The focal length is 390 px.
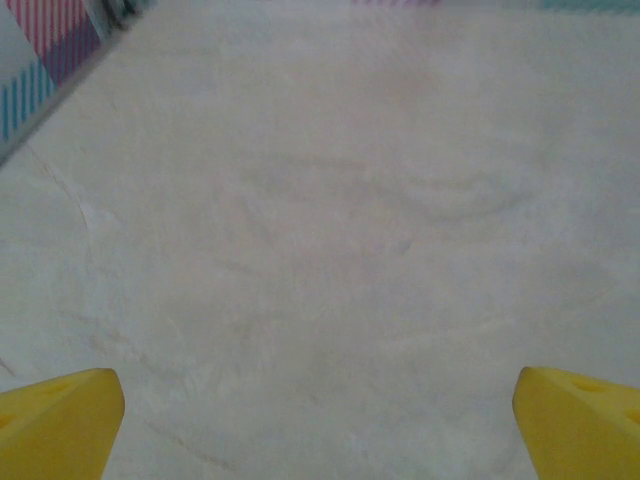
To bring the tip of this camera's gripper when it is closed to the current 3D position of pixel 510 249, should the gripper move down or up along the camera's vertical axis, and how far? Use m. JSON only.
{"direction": "up", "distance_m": 0.031}

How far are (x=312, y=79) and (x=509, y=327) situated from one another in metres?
0.221

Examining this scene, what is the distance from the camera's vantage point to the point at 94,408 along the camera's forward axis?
0.083 meters

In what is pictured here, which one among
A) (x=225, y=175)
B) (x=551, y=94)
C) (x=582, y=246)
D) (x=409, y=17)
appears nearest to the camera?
(x=582, y=246)

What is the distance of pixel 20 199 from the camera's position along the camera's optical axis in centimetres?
23.1

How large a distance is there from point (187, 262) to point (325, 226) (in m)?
0.074

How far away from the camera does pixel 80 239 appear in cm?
21.1

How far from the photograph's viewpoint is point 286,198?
225mm

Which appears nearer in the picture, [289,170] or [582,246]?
[582,246]

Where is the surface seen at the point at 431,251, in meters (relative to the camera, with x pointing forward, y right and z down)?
(0.200, 0.060, 0.005)

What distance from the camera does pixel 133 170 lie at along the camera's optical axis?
24.3cm

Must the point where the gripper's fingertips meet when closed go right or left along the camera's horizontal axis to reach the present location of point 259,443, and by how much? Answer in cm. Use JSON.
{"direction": "left", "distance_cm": 2.2}

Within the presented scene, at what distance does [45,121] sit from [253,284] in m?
0.211

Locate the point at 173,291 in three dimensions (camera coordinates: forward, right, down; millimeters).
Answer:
(191, -68, 24)

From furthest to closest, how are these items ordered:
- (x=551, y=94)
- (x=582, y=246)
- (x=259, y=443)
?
1. (x=551, y=94)
2. (x=582, y=246)
3. (x=259, y=443)

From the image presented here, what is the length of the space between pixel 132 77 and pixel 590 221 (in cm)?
32.9

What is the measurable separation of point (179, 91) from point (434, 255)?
22.3 centimetres

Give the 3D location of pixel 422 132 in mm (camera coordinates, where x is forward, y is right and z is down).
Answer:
(257, 71, -71)

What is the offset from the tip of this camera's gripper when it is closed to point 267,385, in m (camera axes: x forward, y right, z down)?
(0.070, -0.020, 0.025)

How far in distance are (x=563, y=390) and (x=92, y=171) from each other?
0.262 m

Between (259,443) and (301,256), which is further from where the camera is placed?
(301,256)

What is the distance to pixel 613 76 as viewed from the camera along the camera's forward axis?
0.288 metres

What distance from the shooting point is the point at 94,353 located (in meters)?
0.173

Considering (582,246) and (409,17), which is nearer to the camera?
(582,246)

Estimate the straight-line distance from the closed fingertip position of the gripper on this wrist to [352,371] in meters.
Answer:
0.077

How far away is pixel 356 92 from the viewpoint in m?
0.286

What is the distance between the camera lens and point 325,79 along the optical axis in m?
0.297
